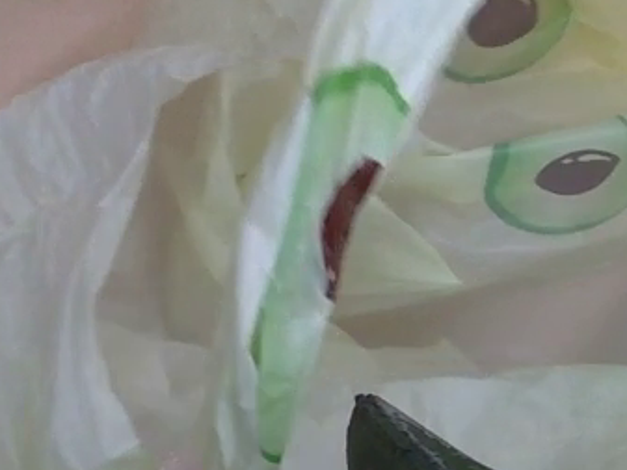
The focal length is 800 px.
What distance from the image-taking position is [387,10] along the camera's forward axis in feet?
0.416

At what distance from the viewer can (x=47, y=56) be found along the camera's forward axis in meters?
0.320

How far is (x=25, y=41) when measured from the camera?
1.038 feet

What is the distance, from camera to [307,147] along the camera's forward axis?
12.1cm
